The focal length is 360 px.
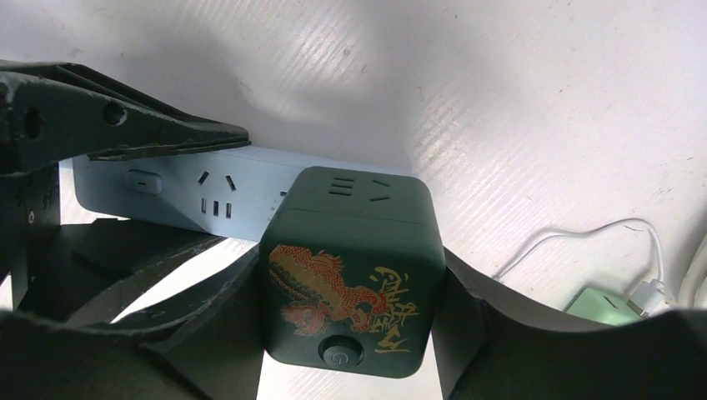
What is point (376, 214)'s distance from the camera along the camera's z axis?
116 millimetres

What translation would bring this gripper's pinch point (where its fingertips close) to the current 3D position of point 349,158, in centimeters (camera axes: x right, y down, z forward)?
(-0.1, -4.2, 4.7)

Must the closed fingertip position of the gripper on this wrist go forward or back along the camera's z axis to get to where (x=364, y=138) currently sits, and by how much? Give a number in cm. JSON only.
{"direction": "forward", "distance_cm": 4.2}

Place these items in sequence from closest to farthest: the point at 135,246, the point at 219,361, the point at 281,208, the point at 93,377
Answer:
the point at 93,377
the point at 219,361
the point at 281,208
the point at 135,246

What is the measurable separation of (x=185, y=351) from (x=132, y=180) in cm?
13.6

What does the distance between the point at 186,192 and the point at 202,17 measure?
8.4cm

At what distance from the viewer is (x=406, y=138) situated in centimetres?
19.1

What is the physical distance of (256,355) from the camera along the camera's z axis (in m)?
0.112

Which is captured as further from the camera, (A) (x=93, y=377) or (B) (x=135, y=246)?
(B) (x=135, y=246)

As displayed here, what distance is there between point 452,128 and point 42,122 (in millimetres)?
165

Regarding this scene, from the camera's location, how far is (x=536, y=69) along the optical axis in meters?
0.175

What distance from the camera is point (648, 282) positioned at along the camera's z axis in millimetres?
224

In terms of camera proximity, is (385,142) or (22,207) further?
(385,142)

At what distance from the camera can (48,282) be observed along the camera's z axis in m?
0.131

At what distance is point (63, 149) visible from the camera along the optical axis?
107mm

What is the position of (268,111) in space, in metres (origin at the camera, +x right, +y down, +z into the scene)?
(-0.045, -0.048, 0.187)

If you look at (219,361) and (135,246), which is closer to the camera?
(219,361)

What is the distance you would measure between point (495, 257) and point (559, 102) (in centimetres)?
9.5

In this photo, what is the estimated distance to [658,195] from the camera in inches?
7.90

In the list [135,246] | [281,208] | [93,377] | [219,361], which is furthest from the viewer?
[135,246]

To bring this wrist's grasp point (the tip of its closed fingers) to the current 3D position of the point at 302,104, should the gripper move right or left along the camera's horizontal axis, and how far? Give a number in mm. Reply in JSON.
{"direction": "left", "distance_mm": 25}

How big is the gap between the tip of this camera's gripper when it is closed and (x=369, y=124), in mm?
71

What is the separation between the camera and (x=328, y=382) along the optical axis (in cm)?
27.0

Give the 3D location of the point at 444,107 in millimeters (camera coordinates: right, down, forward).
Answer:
(46, -49, 184)

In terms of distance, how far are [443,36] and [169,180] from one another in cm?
14.7

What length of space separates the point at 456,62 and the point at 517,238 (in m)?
0.109

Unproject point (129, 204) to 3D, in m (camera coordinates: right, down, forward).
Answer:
(-0.111, 0.001, 0.177)
